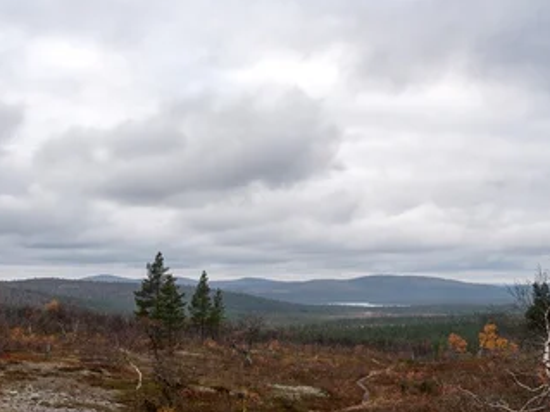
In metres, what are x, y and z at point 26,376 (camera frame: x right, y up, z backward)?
(-25.37, -17.46, -63.72)

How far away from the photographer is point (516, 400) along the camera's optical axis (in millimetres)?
54045

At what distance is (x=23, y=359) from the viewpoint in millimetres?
74787

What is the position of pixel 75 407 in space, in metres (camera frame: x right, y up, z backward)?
(-16.75, -16.95, -52.26)

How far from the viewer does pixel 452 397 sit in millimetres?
58350

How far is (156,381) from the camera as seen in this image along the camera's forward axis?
225 ft

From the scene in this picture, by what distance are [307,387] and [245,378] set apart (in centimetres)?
826

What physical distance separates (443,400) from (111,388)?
33459 millimetres

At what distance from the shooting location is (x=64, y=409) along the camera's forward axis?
51.1m

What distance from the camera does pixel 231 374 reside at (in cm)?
8199

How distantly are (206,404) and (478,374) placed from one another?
122 feet

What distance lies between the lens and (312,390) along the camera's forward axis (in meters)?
75.3

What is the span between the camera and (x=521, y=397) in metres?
55.5

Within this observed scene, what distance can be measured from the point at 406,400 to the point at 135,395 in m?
27.6

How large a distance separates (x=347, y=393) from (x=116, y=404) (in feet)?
97.6

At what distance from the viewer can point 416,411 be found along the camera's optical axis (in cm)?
5414

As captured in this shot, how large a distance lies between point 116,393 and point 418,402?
29877 millimetres

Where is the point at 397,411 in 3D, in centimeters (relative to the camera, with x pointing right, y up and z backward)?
(1145, -1897, -5569)
